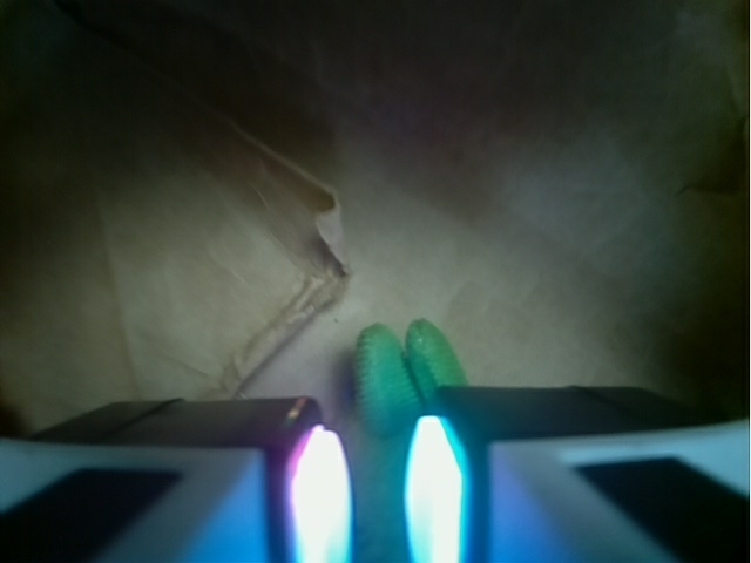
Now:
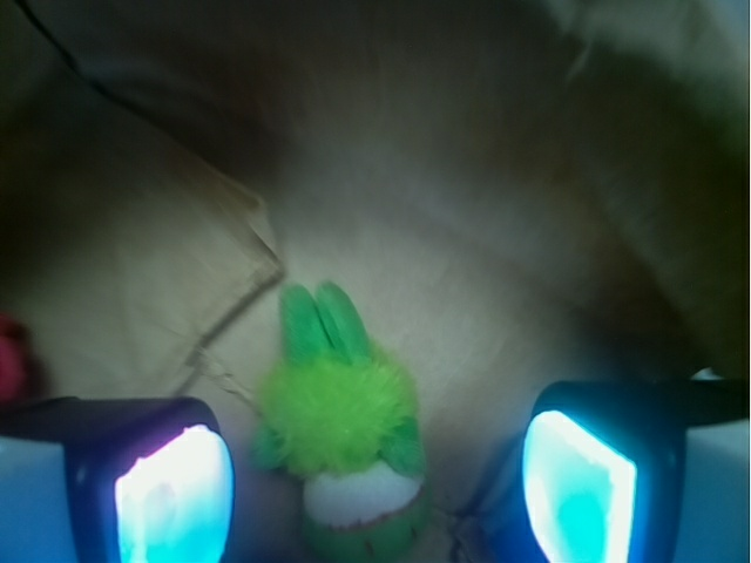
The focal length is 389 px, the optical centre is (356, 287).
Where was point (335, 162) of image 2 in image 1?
[412, 146]
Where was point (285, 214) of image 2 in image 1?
[344, 210]
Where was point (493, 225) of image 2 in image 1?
[602, 239]
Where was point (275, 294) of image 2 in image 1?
[330, 318]
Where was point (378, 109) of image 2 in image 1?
[493, 81]
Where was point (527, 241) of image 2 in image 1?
[638, 259]
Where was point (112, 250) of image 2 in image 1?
[103, 253]
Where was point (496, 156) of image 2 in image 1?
[637, 158]
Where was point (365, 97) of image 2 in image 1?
[480, 63]
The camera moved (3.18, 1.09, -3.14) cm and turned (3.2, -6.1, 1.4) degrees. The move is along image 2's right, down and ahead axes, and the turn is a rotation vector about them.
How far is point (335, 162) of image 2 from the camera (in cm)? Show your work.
In image 1: (412, 146)
Lens distortion: small
Without the rotation = (412, 146) rotated by (-3.2, 6.1, -1.4) degrees = (450, 166)
Disparity in x = 450 - 335 = 115 px
Pixels from centre = 450 - 356 = 94 px
Depth = (focal length * move right - pixels from centre * move ahead) / disparity = (389 * 3.18 - 94 * (-3.14)) / 115 = (1237.02 - (-295.16)) / 115 = 1532.18 / 115 = 13.3 cm
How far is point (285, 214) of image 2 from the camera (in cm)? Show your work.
In image 1: (344, 210)
Lens distortion: small
Without the rotation = (344, 210) rotated by (-3.2, 6.1, -1.4) degrees = (384, 232)
Disparity in x = 384 - 285 = 99 px
Pixels from centre = 384 - 356 = 28 px
Depth = (focal length * move right - pixels from centre * move ahead) / disparity = (389 * 3.18 - 28 * (-3.14)) / 99 = (1237.02 - (-87.92)) / 99 = 1324.94 / 99 = 13.4 cm
